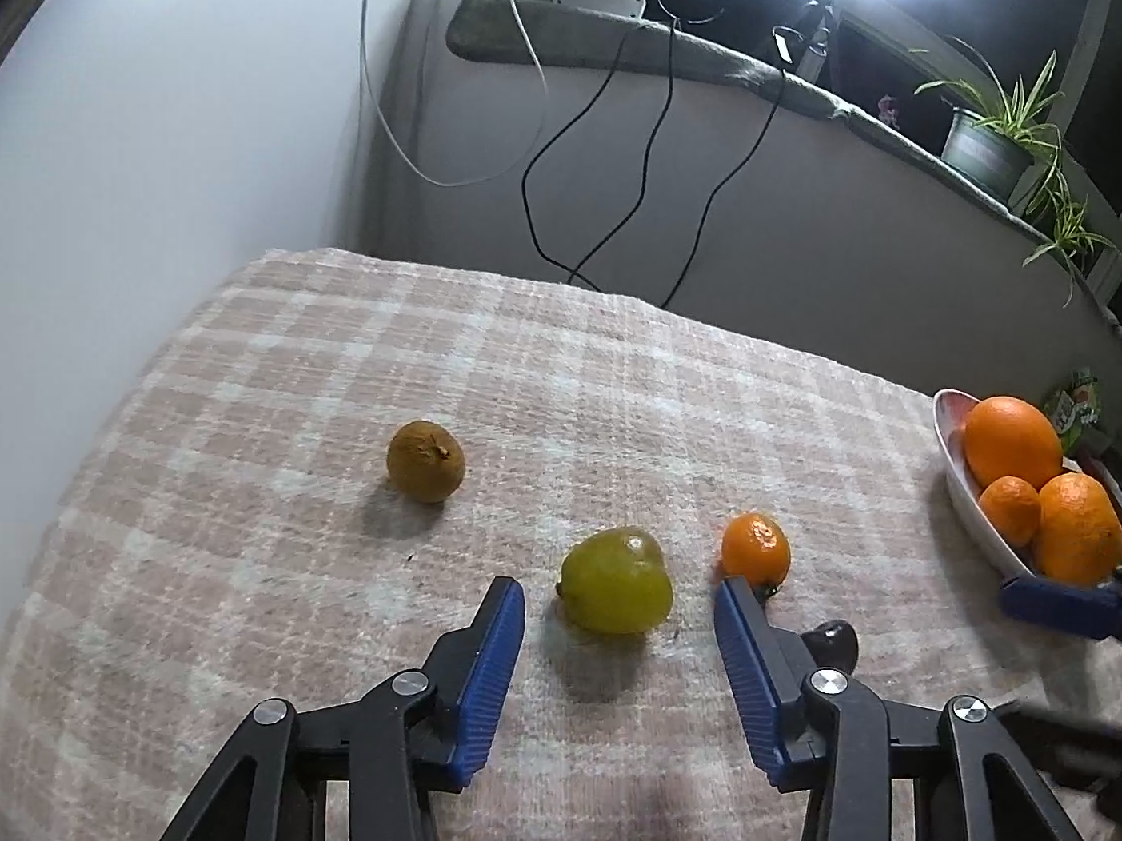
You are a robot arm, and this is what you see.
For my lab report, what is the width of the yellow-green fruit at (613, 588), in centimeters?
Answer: 3.1 centimeters
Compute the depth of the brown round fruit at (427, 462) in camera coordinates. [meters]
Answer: 0.145 meters
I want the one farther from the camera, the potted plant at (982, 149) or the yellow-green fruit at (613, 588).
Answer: the potted plant
